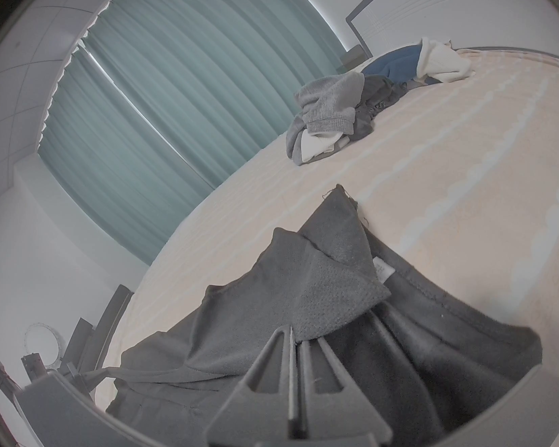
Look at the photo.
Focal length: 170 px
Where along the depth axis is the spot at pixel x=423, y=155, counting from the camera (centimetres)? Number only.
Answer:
14.9
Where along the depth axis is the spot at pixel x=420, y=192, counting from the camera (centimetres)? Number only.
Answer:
12.4
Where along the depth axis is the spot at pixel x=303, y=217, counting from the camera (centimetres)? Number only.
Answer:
21.7
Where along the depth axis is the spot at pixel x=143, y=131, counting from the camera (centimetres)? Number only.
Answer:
129.6
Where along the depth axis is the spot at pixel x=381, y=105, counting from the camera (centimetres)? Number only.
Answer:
31.9
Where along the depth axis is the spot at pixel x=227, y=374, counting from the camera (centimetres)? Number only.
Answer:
10.2
